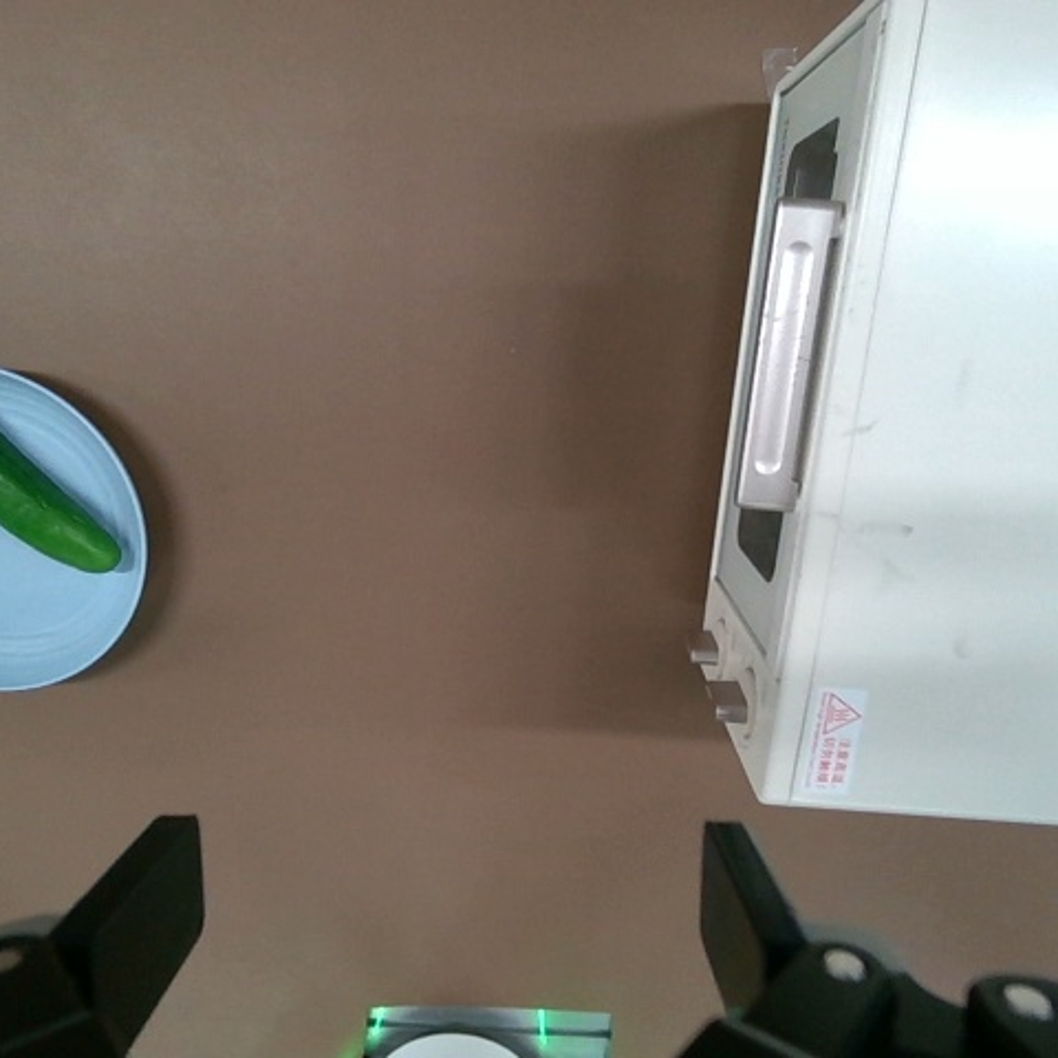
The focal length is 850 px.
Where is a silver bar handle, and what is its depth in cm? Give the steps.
Pixel: (807, 225)
Opposite edges: (762, 508), (810, 201)
Size in pixels = √((810 − 762)² + (508 − 201)²) = 311 px
Physical size ≈ 13.2 cm
Distance = focal length × physical size ÷ size in pixels = 850 × 13.2 ÷ 311 = 36.1 cm
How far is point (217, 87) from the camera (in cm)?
51.1
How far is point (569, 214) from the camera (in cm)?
52.9
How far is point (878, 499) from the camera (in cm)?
36.5
